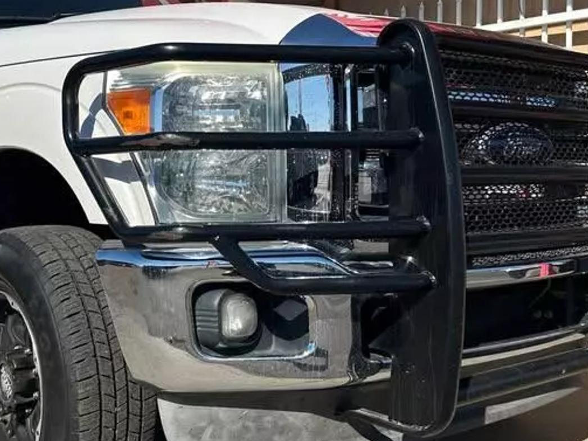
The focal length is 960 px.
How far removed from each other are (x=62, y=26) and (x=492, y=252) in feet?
5.03

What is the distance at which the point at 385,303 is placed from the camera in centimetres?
261

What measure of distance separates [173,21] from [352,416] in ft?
4.26

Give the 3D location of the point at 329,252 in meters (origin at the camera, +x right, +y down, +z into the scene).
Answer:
(0.09, 0.08, 2.59)

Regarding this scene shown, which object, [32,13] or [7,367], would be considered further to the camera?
[32,13]

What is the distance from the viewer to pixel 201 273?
2414 millimetres

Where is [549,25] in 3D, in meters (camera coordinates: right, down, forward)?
(1.42, -1.09, 5.50)

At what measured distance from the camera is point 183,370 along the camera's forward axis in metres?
2.45

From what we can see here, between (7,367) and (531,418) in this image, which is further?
(531,418)

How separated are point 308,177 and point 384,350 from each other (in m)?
0.51

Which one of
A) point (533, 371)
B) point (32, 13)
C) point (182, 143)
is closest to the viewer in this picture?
point (182, 143)

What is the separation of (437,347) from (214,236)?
63cm

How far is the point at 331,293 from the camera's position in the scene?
238cm

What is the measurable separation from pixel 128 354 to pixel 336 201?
0.70 meters

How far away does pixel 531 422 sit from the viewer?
437 cm

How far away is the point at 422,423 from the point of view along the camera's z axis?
2.50 metres

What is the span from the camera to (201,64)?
2.60 meters

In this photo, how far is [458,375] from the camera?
8.11 ft

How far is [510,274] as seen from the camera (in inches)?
110

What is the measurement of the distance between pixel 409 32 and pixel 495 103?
408 millimetres

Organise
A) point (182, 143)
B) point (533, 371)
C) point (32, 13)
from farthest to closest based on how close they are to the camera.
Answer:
point (32, 13) > point (533, 371) > point (182, 143)

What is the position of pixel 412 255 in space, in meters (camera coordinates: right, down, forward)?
(0.30, 0.09, 2.53)

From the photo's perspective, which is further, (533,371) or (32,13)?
(32,13)
